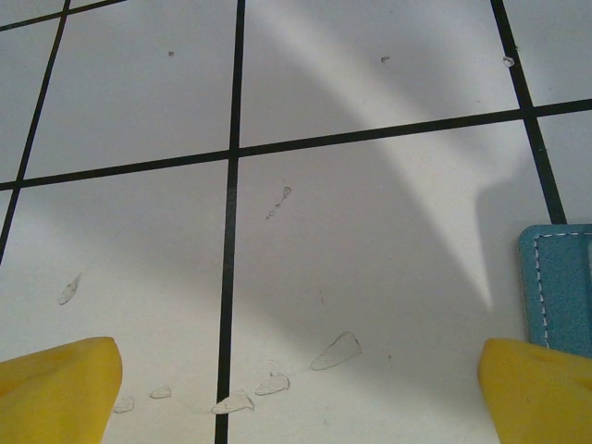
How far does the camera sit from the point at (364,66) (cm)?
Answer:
13.6 cm.
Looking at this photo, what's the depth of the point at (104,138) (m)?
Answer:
0.154 m.
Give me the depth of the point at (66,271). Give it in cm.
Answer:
13.6 cm.
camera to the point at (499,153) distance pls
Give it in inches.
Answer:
4.5 in.
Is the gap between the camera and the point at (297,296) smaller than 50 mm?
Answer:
No.
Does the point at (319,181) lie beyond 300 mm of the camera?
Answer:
No.
